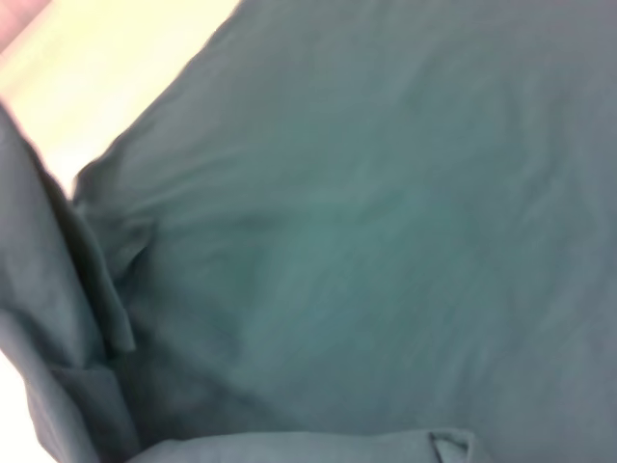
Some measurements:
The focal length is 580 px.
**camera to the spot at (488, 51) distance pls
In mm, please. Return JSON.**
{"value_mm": 407}

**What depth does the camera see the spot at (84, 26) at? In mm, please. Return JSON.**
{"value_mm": 690}

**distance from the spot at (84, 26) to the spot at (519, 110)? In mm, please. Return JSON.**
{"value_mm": 536}

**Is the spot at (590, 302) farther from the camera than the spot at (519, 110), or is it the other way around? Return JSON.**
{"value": "spot at (519, 110)"}

